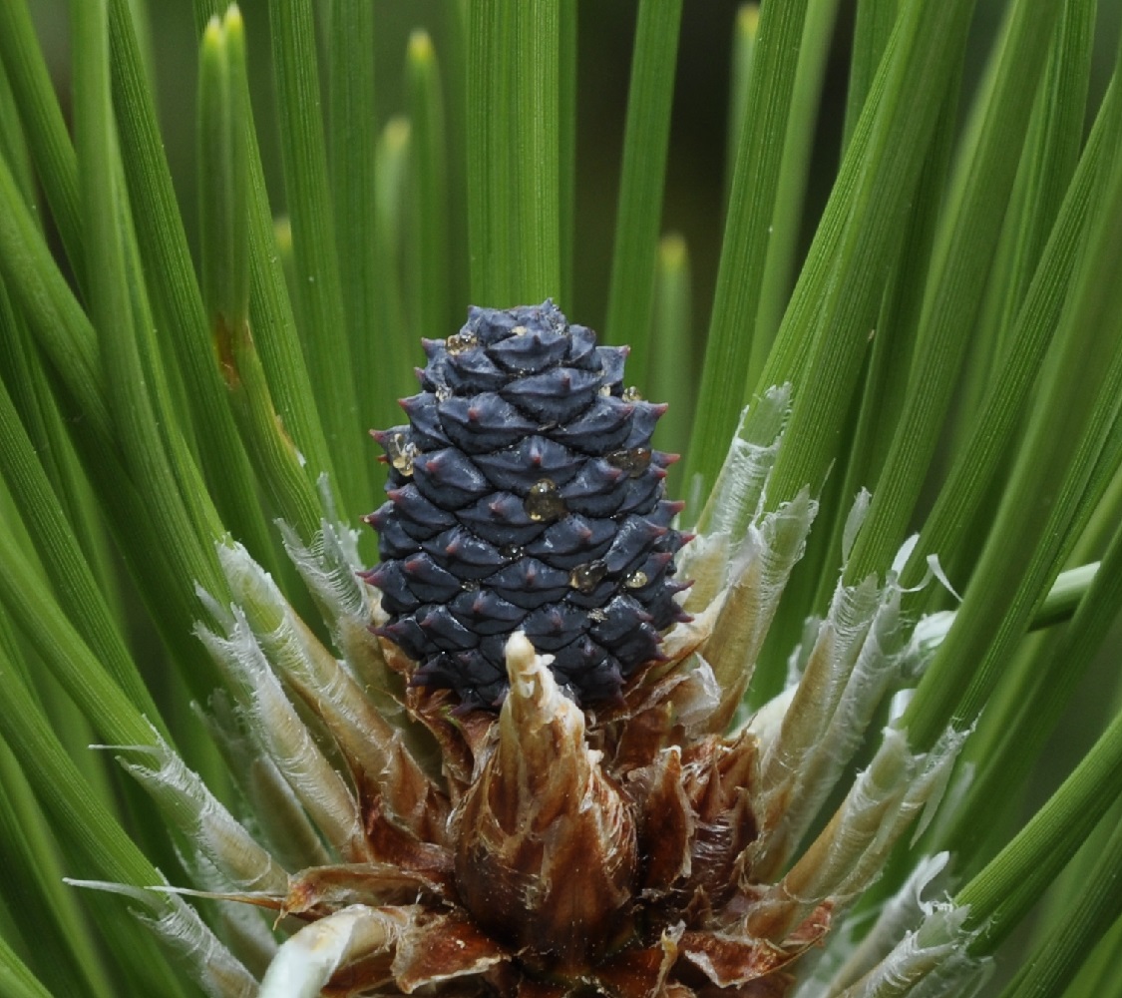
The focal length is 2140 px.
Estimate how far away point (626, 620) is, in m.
0.07
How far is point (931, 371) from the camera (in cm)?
6.8
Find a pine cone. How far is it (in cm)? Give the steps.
Position in the image: (528, 510)
Edges: (501, 699), (518, 307)
Apparent size = sqrt((518 - 501)^2 + (699 - 307)^2) = 392 px
Physical size: about 1.3 cm
Distance from the camera = focal length * physical size / apparent size = 2140 * 1.3 / 392 = 7.1 cm
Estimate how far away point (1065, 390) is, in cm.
5.9
